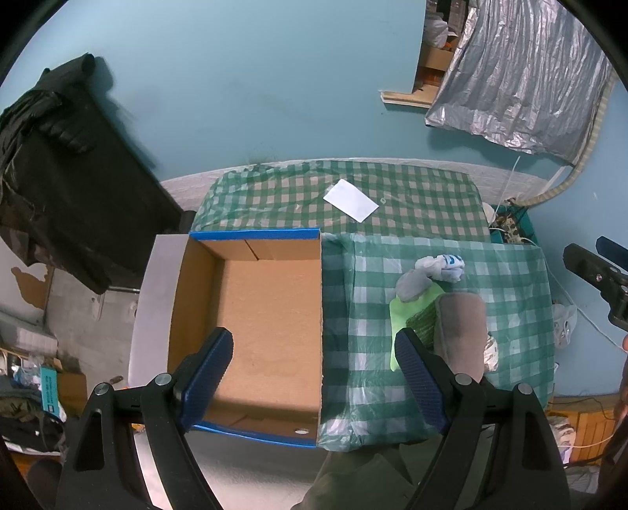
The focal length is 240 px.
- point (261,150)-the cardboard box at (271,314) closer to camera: cardboard box at (271,314)
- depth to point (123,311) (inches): 47.2
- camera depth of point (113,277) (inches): 31.9
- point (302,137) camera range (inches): 32.2
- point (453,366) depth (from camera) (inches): 12.3
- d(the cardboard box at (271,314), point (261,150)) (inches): 28.4
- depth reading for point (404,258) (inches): 17.5
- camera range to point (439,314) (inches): 13.7
